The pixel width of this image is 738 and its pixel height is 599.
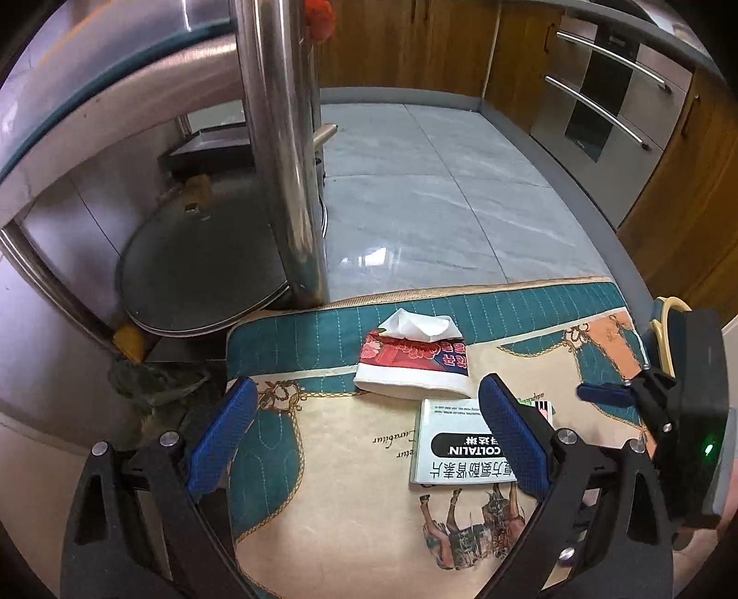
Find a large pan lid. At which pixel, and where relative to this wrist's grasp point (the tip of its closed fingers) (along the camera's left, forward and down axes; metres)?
(203,263), offset (0.198, 0.176, -0.083)

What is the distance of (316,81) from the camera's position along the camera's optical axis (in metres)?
0.504

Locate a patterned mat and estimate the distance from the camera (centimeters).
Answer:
(346, 484), 18.8 centimeters

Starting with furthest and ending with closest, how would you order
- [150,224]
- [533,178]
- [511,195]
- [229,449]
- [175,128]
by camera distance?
[533,178] > [511,195] > [175,128] > [150,224] > [229,449]

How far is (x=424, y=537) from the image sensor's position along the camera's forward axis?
164 millimetres

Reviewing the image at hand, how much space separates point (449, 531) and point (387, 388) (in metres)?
0.136

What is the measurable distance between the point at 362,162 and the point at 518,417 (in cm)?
91.3

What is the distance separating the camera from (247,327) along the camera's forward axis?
0.254 m

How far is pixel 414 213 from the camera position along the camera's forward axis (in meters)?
0.709

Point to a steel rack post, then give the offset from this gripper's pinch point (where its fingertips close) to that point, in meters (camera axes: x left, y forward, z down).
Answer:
[286,152], offset (0.044, 0.010, -0.120)

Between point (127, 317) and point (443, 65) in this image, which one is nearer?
point (127, 317)

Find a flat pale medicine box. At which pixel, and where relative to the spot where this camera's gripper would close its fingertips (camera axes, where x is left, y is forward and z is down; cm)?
[457,449], offset (-7.0, 5.7, 7.7)

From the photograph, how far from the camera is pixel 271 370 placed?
233 millimetres

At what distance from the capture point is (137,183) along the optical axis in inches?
15.78

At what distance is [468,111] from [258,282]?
1.580m

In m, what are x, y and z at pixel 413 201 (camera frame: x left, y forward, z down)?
(-0.134, 0.737, -0.278)

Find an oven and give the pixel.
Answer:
(609, 92)

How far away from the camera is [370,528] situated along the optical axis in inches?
6.63

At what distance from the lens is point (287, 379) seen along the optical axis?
0.758 ft

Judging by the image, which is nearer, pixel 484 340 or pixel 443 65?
pixel 484 340

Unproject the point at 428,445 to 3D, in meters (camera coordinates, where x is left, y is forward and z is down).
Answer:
(-0.047, 0.189, 0.106)

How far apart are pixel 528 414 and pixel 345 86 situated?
4.992ft
